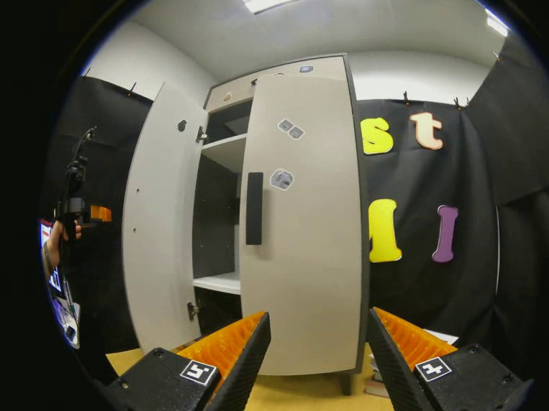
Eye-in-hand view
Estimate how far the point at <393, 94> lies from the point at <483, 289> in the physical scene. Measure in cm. 122.6 cm.
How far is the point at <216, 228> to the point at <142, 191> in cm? 34.3 cm.
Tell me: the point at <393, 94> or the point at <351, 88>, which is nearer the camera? The point at <351, 88>.
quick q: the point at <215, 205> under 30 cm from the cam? No.
